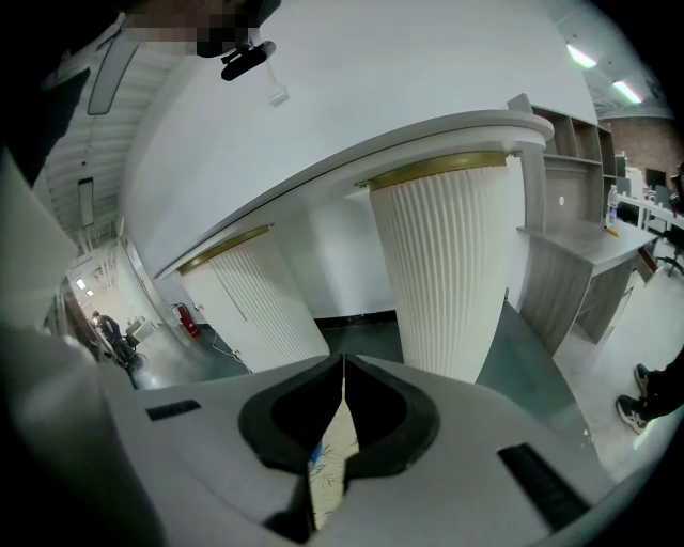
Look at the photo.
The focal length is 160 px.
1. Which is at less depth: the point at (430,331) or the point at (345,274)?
point at (430,331)
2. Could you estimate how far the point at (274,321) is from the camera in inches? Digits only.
21.3
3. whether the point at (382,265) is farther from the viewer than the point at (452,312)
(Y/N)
Y.
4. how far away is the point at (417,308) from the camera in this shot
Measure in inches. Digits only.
12.8
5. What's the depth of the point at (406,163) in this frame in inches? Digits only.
7.2
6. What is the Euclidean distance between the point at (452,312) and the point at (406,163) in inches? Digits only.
10.6
